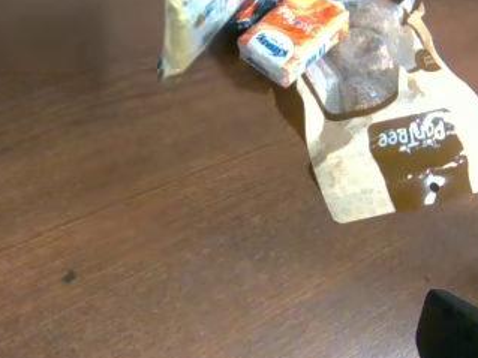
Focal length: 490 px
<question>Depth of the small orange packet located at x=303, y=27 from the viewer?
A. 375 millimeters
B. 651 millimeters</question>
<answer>A</answer>
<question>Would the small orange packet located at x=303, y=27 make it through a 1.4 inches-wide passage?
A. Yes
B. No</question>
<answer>B</answer>
